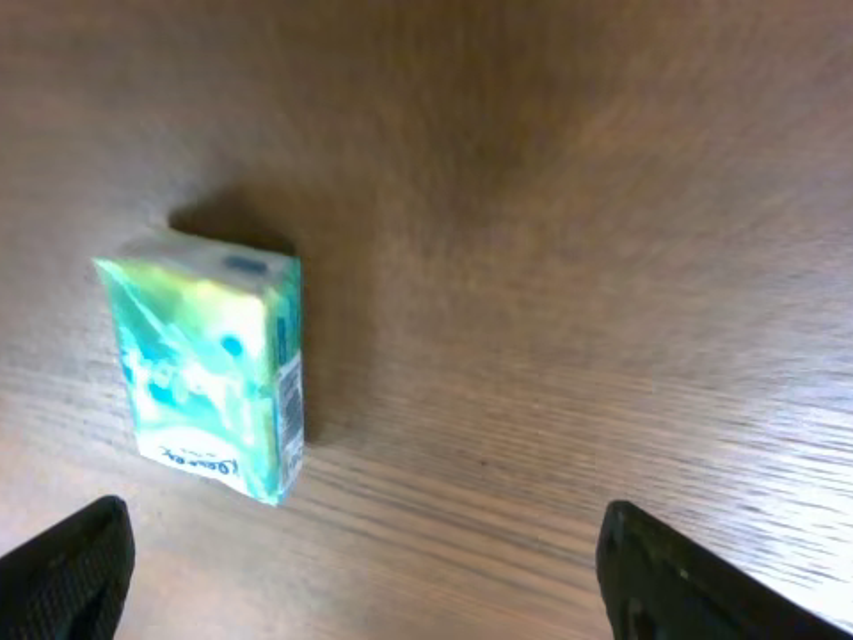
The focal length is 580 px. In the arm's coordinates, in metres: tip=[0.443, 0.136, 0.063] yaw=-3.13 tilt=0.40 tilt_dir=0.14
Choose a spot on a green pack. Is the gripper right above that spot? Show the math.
Green pack: pixel (203, 294)
Going straight down, the gripper lands at: (463, 342)
Gap right in the image ≈ -0.060 m
Gap up in the image ≈ 0.014 m
Image right, in the arm's axes = (cos(yaw), sin(yaw)) = (cos(-3.13), sin(-3.13)) = (-1.000, -0.012)
Image up, in the arm's axes = (-sin(yaw), cos(yaw)) = (0.012, -1.000)
Move = gap right × image right + gap up × image up = -0.060 × (-1.000, -0.012) + 0.014 × (0.012, -1.000) = (0.060, -0.013) m
Goal = tip + move = (0.443, 0.136) + (0.060, -0.013) = (0.503, 0.123) m
Distance to move = √(0.060² + (-0.013)²) = 0.061 m
Lined up (within 0.02 m)? 0.061 ≥ 0.02, so no
